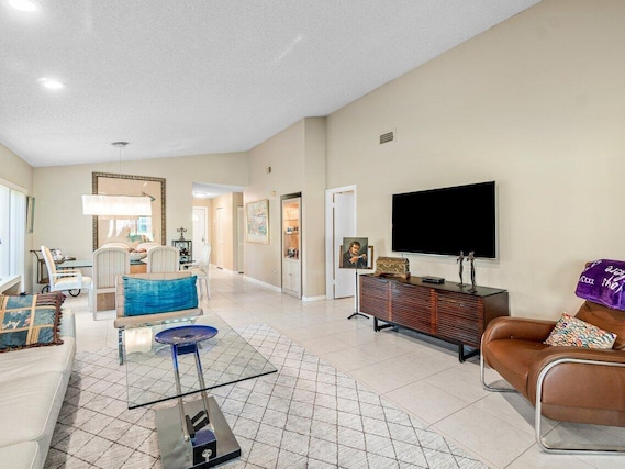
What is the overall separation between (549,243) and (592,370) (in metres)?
1.43

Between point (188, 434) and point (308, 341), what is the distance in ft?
6.94

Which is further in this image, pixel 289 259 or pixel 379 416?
pixel 289 259

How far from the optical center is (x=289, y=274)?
6.82 m

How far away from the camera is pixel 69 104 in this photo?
3.88 m

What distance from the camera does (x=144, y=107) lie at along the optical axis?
4.30 m

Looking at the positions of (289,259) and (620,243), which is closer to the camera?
(620,243)

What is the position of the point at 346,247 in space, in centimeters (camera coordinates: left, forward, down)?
(-51, 512, 20)

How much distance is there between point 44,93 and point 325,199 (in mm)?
4083

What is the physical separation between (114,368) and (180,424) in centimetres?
140

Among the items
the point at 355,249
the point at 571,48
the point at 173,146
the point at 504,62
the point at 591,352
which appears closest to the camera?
the point at 591,352

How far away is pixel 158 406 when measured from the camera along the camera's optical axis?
2.59 m

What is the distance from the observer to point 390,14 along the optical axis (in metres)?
3.08

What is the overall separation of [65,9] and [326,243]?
4731mm

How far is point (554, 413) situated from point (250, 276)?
7.18 metres

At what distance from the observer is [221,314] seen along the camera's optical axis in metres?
5.35

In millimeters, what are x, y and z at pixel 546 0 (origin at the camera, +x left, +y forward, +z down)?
(-2118, 3037, -2116)

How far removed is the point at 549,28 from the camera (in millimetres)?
3036

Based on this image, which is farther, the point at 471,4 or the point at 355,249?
the point at 355,249

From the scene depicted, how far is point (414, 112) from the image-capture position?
176 inches

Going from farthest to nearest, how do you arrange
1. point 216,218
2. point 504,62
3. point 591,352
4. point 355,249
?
point 216,218, point 355,249, point 504,62, point 591,352

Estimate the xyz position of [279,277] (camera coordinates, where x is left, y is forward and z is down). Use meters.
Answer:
(0.67, 7.16, 0.89)

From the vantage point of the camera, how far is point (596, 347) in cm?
226
